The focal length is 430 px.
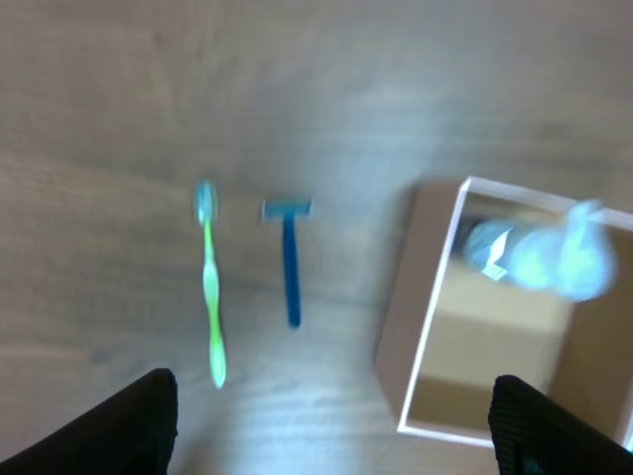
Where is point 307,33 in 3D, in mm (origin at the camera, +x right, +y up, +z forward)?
(-7, 176, 370)

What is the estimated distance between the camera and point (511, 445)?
0.083 meters

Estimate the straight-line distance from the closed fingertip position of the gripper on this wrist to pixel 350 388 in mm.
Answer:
336

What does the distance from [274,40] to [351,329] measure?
0.876ft

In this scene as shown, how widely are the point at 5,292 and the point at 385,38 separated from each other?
39.8 centimetres

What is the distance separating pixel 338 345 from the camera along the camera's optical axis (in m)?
0.405

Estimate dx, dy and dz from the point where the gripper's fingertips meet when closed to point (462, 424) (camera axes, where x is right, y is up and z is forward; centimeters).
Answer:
(11.6, -11.9, 24.8)

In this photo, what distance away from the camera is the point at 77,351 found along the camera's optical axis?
1.287 ft

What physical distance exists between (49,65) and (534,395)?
0.423 metres

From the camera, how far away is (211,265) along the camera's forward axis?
388 mm

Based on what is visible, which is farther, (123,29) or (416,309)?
(123,29)

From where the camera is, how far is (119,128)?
37.1 cm

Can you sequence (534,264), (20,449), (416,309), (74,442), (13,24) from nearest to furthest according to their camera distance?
(74,442) → (534,264) → (416,309) → (13,24) → (20,449)

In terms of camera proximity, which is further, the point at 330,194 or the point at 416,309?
the point at 330,194

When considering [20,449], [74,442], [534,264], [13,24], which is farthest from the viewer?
[20,449]

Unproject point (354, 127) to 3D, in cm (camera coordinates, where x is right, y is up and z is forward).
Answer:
(3.4, 9.8, 38.1)

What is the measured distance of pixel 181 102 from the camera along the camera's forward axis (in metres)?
0.371

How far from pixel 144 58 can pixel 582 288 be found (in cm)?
37.2

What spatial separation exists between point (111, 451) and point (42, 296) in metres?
0.375

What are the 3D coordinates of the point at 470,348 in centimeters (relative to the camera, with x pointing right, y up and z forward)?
(15.1, -10.9, 41.2)

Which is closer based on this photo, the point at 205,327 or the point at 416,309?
the point at 416,309

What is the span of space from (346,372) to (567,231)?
0.785 ft

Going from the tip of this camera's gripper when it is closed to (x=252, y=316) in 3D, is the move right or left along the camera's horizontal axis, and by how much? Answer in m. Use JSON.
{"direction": "left", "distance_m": 0.062}

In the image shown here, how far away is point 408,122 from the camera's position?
15.07 inches

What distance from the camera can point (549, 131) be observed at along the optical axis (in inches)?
15.37

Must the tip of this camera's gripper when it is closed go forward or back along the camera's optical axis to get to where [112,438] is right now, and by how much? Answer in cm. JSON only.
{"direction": "back", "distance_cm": 2.4}

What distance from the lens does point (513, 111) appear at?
1.268 ft
